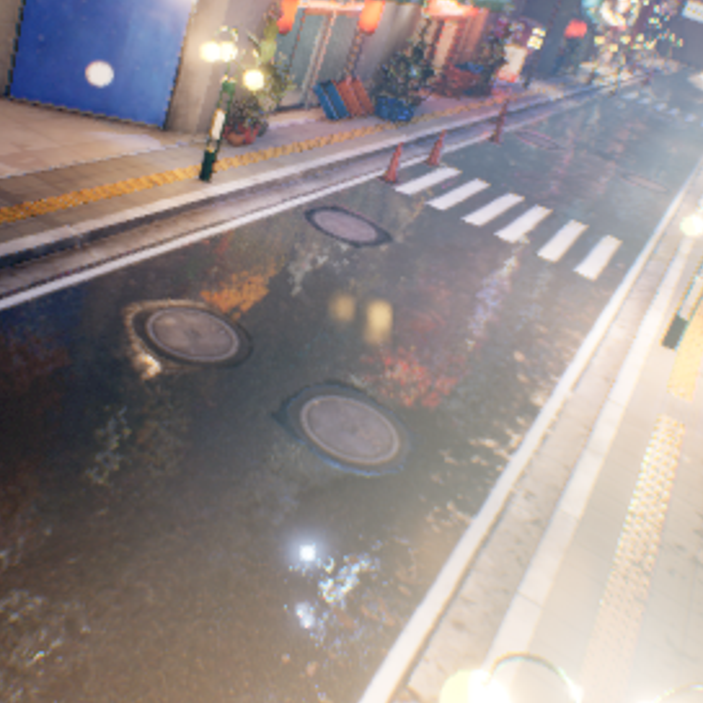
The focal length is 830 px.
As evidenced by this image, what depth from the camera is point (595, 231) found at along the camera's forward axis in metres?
17.8

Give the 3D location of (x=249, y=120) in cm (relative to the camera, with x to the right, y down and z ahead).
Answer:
(-182, -411, 1402)

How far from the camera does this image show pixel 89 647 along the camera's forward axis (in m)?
5.72

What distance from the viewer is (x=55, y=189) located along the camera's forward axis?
10.8 meters

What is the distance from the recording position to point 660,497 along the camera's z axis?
9.12m

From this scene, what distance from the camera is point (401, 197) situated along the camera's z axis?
15.7 metres

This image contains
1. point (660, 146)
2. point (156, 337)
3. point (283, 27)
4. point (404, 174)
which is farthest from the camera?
point (660, 146)

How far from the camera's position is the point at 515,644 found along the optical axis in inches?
265

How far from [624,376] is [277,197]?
19.8ft

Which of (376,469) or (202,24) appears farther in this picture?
(202,24)

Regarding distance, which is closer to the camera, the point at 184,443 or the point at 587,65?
the point at 184,443

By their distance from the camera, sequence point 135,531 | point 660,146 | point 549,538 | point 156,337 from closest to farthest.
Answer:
point 135,531, point 549,538, point 156,337, point 660,146

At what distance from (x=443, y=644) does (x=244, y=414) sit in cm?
281

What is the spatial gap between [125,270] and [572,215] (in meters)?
11.4

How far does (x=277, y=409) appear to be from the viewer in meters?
8.60

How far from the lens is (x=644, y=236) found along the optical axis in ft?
61.0

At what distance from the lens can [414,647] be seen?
666 centimetres

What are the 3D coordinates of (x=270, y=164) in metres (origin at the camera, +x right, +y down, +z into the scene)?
(-1.48, -3.40, 14.41)

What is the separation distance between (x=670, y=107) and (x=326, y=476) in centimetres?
4018

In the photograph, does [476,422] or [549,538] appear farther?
[476,422]

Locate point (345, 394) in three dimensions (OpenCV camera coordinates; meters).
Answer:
(-0.10, 0.39, 9.24)

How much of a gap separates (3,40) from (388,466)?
9595 mm

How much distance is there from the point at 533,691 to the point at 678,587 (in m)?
2.24
